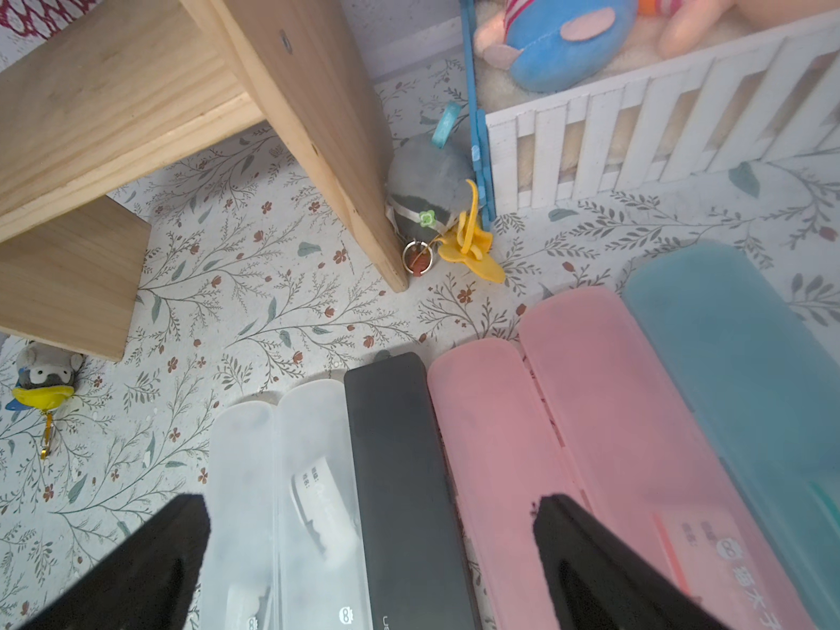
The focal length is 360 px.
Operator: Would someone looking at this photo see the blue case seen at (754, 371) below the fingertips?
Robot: no
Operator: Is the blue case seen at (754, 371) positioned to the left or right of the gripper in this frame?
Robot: right
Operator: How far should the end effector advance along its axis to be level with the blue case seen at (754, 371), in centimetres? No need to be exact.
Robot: 13
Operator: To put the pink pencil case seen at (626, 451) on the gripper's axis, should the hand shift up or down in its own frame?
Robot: down
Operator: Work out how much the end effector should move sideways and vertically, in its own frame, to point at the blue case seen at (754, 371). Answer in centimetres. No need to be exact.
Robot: right by 24 and down by 4
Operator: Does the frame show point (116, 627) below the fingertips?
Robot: yes
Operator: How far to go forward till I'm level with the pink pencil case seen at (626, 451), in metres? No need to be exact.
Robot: 0.11
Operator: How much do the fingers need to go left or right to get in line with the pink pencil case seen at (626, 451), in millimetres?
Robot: right by 169
